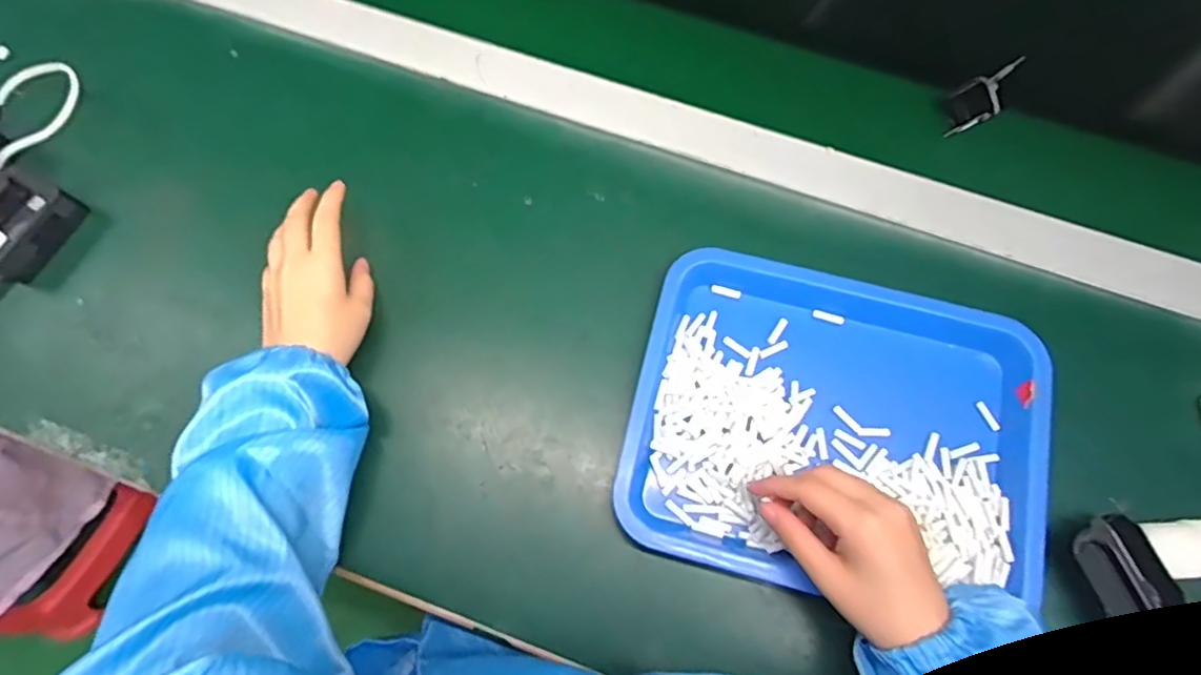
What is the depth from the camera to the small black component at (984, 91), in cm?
55.2
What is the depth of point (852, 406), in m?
0.443
